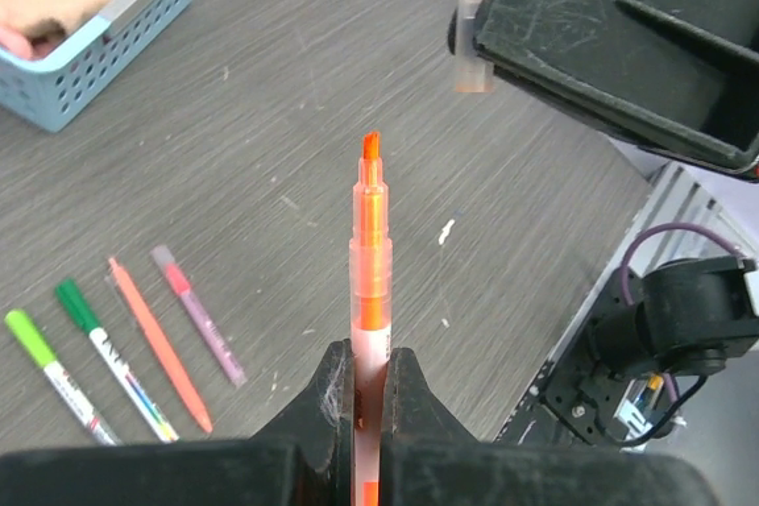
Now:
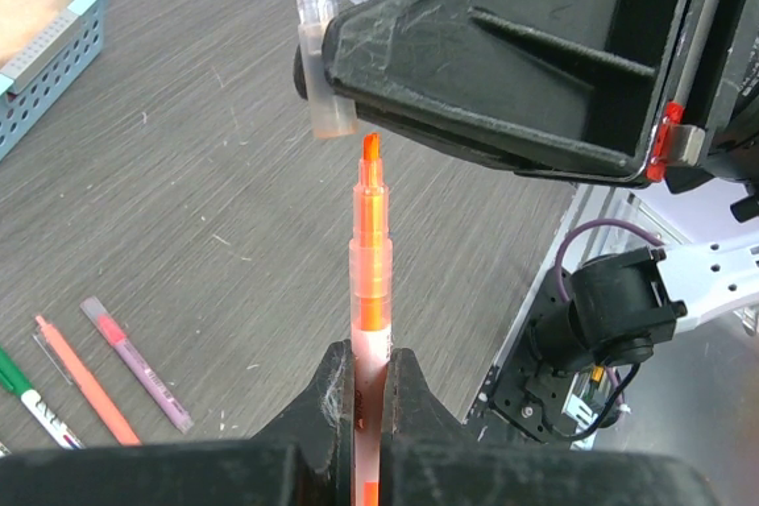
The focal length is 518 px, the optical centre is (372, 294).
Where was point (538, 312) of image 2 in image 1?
[600, 312]
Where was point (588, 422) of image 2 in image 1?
[640, 430]
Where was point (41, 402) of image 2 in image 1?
[107, 341]
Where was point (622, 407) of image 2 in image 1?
[677, 420]
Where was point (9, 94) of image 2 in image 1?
[104, 37]
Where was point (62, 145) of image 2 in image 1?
[146, 94]
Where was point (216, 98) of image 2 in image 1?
[297, 60]
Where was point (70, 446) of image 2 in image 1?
[130, 386]
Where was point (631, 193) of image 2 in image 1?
[713, 198]
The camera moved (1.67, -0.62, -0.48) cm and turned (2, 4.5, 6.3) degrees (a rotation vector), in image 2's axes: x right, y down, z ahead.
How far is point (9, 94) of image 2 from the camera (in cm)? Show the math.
In image 1: (104, 37)
Lens distortion: small
Corrected for the turn = (104, 37) rotated by (-2, -4.5, -6.3) degrees = (28, 82)
Disparity in x = 28 - 9 = 19 px
Pixels from centre = 28 - 372 = -344 px
Depth = (focal length · move right - pixels from centre · move ahead) / disparity = (518 · 1.67 - (-344) · (-0.48)) / 19 = (865.06 - 165.12) / 19 = 699.94 / 19 = 36.8 cm
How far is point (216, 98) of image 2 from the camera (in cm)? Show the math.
In image 1: (297, 60)
Lens distortion: small
Corrected for the turn = (297, 60) rotated by (-2, -4.5, -6.3) degrees = (232, 90)
Disparity in x = 232 - 216 = 16 px
Pixels from centre = 232 - 372 = -140 px
Depth = (focal length · move right - pixels from centre · move ahead) / disparity = (518 · 1.67 - (-140) · (-0.48)) / 16 = (865.06 - 67.2) / 16 = 797.86 / 16 = 49.9 cm
